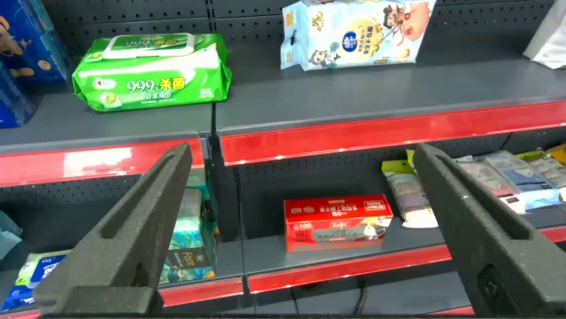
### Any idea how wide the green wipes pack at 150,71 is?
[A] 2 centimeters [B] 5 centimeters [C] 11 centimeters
[C]

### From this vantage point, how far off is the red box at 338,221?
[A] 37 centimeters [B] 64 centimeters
[B]

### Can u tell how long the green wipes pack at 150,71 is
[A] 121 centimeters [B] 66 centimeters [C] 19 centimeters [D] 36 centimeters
[C]

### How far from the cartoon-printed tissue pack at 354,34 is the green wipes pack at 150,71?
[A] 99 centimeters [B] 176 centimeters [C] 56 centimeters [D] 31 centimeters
[D]

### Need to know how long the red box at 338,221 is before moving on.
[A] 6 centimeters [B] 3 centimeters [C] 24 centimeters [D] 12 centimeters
[C]

